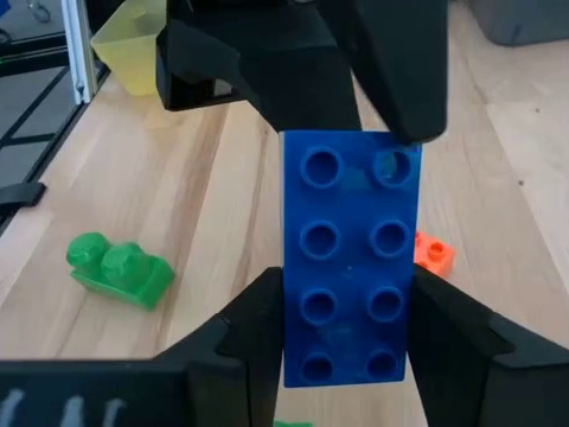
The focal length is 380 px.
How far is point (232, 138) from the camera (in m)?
0.350
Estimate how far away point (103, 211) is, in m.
0.319
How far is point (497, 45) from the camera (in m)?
0.367
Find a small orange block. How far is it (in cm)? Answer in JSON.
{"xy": [433, 253], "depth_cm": 21.1}
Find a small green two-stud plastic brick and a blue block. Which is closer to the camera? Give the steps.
Small green two-stud plastic brick: at (116, 271), depth ~ 23.0 cm
Blue block: at (349, 170), depth ~ 8.5 cm
Depths: 8.5 < 23.0
Closer: blue block
